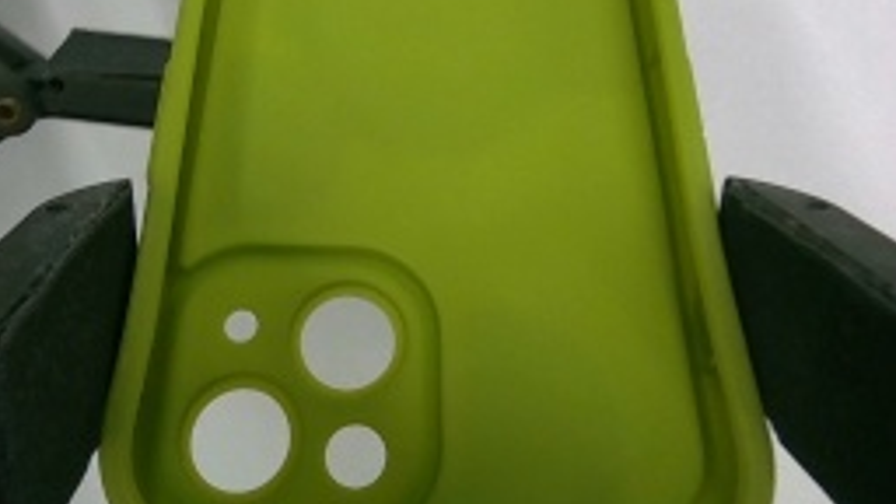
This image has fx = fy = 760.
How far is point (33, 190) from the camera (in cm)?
24.6
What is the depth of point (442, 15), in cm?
11.5
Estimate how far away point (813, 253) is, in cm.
7.7
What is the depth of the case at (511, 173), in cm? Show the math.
Actual size: about 7.0 cm
Endpoints: (152, 173), (708, 173)
Size in pixels = 708 - 152 = 556 px
Distance from the camera = focal length * actual size / size in pixels = 760 * 7.0 / 556 = 9.6 cm
